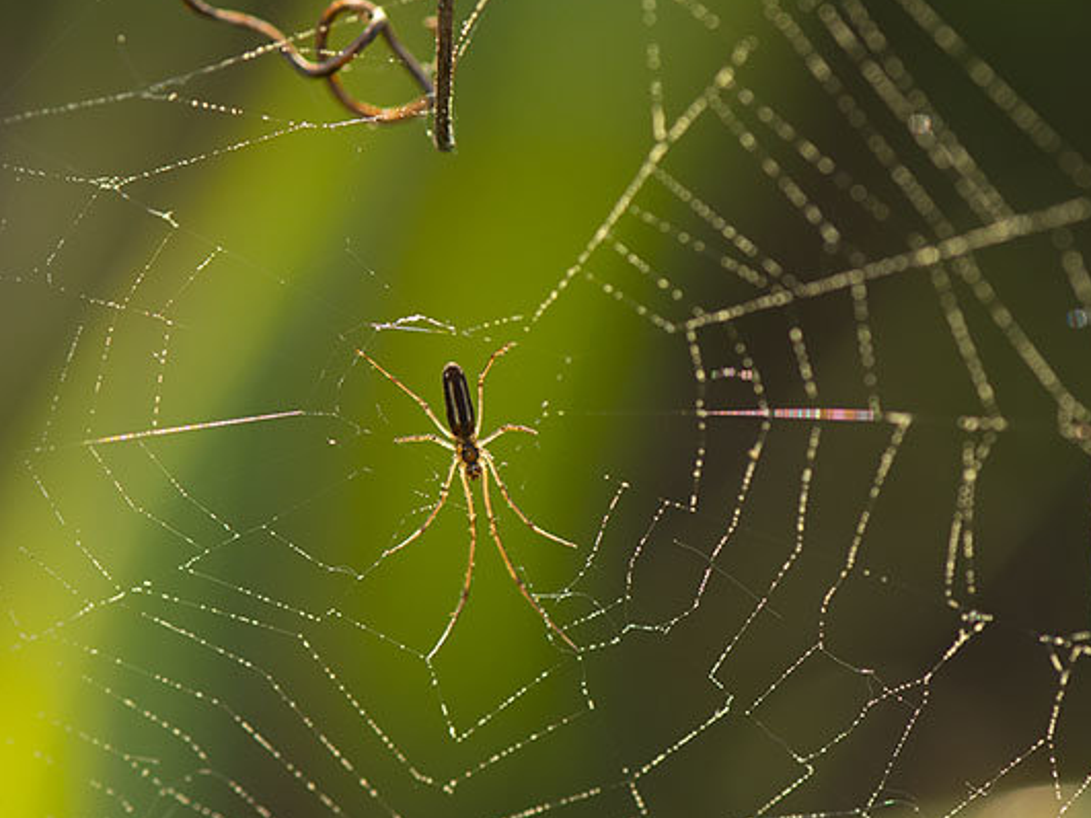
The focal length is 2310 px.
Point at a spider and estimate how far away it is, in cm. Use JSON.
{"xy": [471, 473], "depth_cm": 19.2}
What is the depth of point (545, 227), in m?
0.194
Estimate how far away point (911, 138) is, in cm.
23.0
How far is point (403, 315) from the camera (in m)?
0.188
